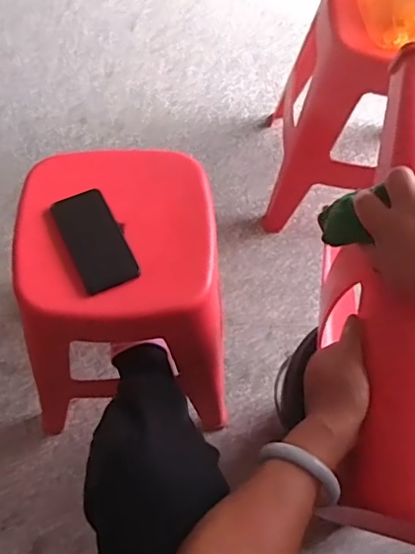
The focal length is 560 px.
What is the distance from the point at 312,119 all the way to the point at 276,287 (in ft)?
1.201

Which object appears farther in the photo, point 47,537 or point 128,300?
point 47,537

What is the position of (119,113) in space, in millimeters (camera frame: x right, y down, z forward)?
(-236, -431, 1493)

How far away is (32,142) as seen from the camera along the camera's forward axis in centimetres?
140.8

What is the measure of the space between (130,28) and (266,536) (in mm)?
1529

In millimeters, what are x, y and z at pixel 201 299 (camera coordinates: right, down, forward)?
(-10, 32, 771)

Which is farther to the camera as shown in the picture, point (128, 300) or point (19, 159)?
point (19, 159)

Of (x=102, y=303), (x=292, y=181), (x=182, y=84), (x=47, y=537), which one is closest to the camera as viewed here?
(x=102, y=303)

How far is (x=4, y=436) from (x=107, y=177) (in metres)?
0.662

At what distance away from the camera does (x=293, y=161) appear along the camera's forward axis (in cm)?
122.9

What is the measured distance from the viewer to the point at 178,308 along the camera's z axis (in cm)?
76.6

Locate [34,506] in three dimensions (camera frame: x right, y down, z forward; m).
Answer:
(-0.345, 0.458, 1.064)

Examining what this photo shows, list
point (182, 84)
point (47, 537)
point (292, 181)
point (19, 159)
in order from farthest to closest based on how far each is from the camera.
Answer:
point (182, 84) → point (19, 159) → point (292, 181) → point (47, 537)

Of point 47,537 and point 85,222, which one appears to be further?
point 47,537

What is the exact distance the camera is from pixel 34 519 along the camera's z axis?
41.51 inches

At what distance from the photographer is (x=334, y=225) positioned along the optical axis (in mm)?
582

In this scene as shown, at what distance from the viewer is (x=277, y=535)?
0.430m

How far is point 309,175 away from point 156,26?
75.4 centimetres

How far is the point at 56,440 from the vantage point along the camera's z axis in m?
1.113

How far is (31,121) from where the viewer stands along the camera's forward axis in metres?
1.432

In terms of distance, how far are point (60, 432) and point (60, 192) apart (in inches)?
20.90

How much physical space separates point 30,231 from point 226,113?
35.11 inches

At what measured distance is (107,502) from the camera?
1.579 ft
